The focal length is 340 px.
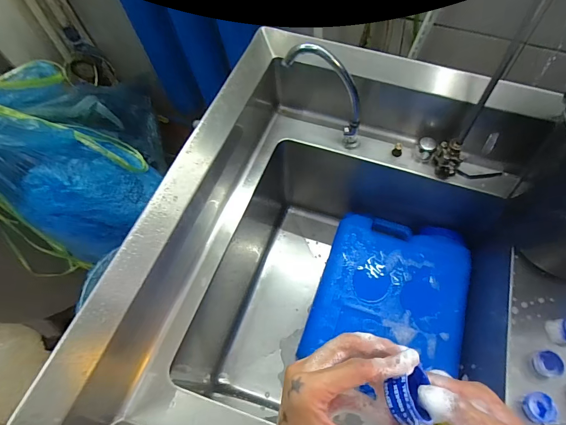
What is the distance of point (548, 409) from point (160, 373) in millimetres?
583

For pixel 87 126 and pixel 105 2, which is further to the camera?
pixel 105 2

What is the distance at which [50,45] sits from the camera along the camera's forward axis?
1.15 metres

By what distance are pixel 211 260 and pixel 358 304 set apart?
0.31 m

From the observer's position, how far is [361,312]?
69.7 centimetres

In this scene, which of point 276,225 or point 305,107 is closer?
point 305,107

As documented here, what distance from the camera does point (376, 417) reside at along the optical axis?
250 millimetres

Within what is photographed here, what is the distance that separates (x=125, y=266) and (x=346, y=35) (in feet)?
2.38

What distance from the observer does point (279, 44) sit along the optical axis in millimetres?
681

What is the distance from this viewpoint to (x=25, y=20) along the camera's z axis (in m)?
1.07

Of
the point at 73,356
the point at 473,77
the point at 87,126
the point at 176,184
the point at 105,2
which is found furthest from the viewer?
the point at 105,2

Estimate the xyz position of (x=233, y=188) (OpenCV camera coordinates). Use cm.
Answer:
(-9.4, -4.8, 68.6)

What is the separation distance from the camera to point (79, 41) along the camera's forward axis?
1.14 meters

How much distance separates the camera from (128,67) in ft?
4.30

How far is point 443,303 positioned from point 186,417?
0.52m

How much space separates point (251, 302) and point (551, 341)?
628 millimetres

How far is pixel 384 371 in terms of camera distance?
0.24 m

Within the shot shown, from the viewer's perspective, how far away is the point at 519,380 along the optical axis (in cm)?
50.9

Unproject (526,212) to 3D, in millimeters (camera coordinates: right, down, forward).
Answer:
(429, 0, 565)

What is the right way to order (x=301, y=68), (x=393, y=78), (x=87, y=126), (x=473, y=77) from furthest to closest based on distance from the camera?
(x=87, y=126)
(x=301, y=68)
(x=393, y=78)
(x=473, y=77)

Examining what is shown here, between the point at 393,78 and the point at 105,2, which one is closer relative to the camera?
the point at 393,78

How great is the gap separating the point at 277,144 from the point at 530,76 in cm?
58.2

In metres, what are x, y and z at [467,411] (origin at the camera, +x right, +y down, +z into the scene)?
(0.126, 0.136, 0.224)
